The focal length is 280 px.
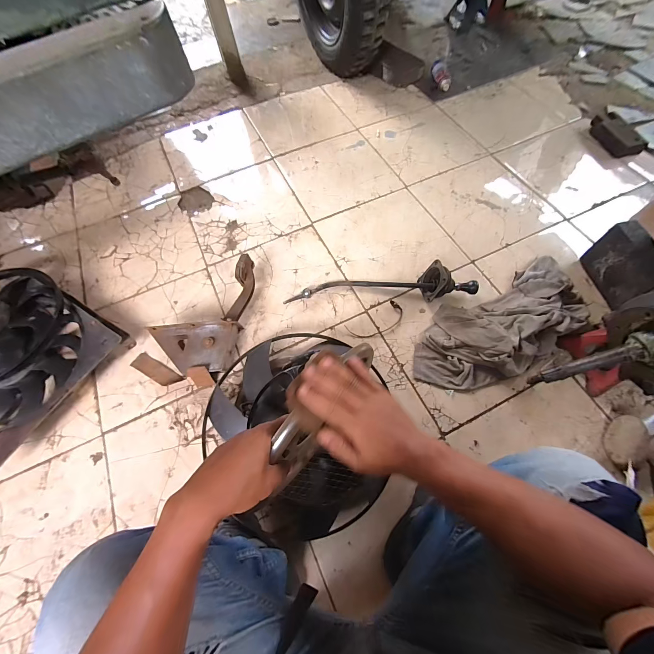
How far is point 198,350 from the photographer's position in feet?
2.490

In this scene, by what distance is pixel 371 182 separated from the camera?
1076 millimetres

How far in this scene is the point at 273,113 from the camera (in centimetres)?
123.5

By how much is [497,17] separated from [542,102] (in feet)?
2.035

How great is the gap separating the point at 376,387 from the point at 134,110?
601mm

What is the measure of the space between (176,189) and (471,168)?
1145 mm

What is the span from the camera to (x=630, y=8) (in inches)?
53.53

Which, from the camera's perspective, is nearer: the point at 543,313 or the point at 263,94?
the point at 543,313

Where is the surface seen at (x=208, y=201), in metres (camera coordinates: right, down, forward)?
(-0.452, -0.482, 1.075)

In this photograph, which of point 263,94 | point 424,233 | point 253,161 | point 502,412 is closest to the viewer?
point 502,412

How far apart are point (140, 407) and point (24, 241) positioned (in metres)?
0.817

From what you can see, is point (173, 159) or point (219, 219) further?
point (173, 159)

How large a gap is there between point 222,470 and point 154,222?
108.0 cm

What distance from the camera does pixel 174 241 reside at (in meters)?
1.006

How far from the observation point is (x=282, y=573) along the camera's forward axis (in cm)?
51.2

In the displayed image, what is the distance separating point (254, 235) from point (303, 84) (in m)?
0.870

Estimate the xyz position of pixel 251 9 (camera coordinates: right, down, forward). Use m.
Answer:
(-0.419, -1.752, 1.550)

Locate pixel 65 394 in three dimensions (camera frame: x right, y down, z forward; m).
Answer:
(-0.680, 0.176, 0.732)

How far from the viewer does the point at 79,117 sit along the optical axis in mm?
443

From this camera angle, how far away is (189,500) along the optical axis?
251 millimetres

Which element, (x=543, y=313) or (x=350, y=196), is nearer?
(x=543, y=313)

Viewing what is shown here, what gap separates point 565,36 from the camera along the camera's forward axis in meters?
1.306

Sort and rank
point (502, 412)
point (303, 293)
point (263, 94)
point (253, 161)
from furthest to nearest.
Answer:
point (263, 94) > point (253, 161) > point (303, 293) > point (502, 412)
